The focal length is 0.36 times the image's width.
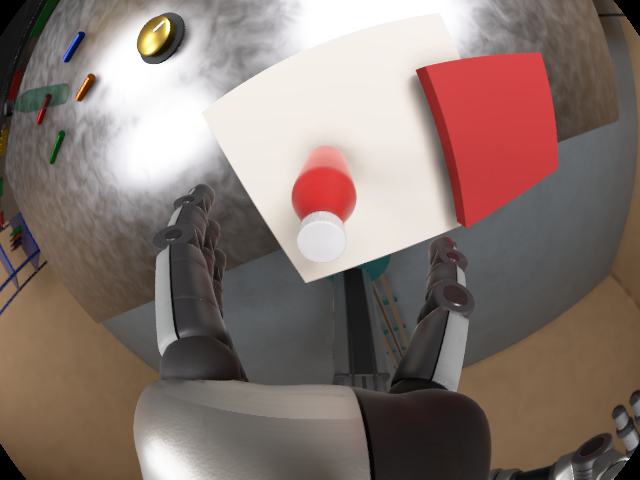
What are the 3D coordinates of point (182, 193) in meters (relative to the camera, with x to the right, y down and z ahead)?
(-0.304, -0.103, 0.436)

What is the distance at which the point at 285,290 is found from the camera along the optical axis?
5.911ft

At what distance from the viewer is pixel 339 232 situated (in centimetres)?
14.8

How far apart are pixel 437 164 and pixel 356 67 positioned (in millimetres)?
210

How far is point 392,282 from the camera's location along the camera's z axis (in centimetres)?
172.3

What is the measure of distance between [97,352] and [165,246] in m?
4.97

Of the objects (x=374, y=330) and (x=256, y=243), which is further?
(x=374, y=330)

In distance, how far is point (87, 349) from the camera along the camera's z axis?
2155 mm

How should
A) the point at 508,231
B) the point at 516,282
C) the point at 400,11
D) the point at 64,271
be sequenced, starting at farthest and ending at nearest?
the point at 516,282 > the point at 508,231 > the point at 64,271 > the point at 400,11

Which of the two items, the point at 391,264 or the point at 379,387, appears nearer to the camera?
the point at 379,387

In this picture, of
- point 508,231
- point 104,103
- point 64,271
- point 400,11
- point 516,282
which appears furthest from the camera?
point 516,282

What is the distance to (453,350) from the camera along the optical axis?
6.2 cm

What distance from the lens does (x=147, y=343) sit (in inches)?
105.07

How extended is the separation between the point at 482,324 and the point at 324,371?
2012 mm

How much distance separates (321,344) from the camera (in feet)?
7.22

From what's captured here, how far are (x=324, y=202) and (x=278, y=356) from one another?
2.65 meters

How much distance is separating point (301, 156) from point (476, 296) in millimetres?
2239

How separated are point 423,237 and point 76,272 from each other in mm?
1378

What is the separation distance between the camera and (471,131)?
0.27 m

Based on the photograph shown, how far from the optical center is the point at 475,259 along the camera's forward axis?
5.207ft

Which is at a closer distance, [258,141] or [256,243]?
[258,141]

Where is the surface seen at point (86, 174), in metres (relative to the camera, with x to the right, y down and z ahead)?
(-0.684, -0.192, 0.397)

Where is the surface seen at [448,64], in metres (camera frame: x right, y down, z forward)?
(0.186, -0.253, 0.224)
